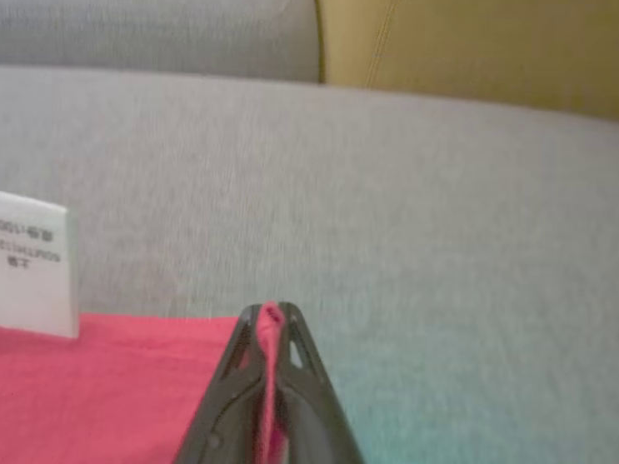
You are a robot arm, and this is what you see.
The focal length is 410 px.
> I need to know which is nearer the camera, pixel <134, 141> or pixel <168, 98>.
It looks like pixel <134, 141> is nearer.
> How much distance separates the camera from pixel <74, 107>? Round it.
20 cm, roughly.
> For this image, determine the depth of pixel <431, 188>. Round it.
Roughly 20 cm from the viewpoint.
> Seen from the camera, which is farther off, pixel <369, 48> or pixel <306, 285>?
Farther: pixel <369, 48>
> I'm checking: pixel <411, 447> further than 6 cm from the camera? Yes or no?
Yes.
> Any idea how far pixel <369, 48> is from pixel <431, 188>? Round it.
About 22 cm.
> Compute the norm of the vector from pixel <306, 285> to pixel <168, 98>. Round it.
About 14 cm, straight-line.
> Using depth, how far is pixel <411, 447> from pixel <134, 141>? Round it.
Just about 17 cm.
